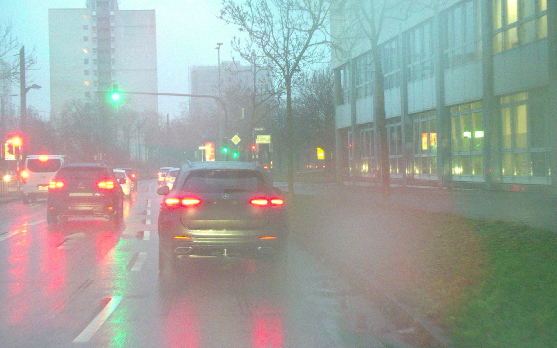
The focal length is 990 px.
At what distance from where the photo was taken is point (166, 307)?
13046mm

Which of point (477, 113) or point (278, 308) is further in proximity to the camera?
point (477, 113)

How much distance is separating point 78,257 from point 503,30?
600 inches

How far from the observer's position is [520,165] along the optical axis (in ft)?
100

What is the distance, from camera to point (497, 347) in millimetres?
7633

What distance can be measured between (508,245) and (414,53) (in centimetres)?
2916

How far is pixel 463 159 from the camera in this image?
1460 inches

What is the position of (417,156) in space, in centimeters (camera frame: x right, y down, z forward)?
(601, -59, 4239)

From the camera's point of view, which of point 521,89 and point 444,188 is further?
point 444,188

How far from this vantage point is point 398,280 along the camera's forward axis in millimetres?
11950

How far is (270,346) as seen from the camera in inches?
521

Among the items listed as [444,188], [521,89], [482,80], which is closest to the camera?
[521,89]

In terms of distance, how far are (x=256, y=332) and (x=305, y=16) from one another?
722 inches

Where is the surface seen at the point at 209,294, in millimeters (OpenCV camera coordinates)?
(-893, 1644, 13232)

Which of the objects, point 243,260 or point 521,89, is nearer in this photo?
point 243,260

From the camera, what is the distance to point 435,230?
1696 cm

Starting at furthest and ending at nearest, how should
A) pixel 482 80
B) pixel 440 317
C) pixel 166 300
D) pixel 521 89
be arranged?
pixel 482 80 → pixel 521 89 → pixel 166 300 → pixel 440 317

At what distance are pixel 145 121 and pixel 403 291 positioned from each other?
424 cm

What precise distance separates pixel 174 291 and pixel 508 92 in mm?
20313

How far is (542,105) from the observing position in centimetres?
2927

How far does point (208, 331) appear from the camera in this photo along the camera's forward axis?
43.1 ft

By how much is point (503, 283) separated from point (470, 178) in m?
26.1

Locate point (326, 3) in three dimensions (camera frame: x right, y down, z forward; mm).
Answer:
(1563, -5233, 31290)
